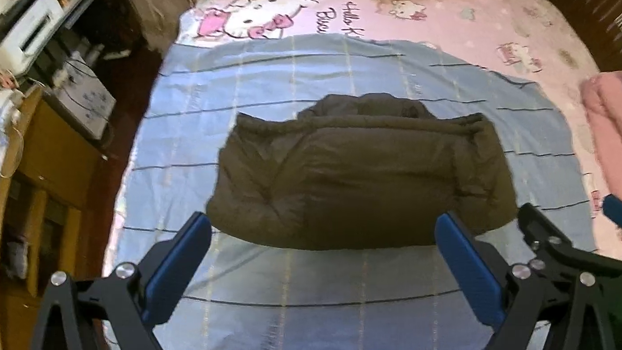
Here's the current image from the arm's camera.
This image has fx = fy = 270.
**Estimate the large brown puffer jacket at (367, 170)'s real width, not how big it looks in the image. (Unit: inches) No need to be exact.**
11 in

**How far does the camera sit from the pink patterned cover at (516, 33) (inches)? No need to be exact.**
33 in

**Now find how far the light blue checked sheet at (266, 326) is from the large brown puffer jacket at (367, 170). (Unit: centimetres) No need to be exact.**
35 cm

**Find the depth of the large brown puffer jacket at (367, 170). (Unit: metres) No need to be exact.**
0.45 m

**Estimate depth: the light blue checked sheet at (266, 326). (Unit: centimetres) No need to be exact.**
42 cm

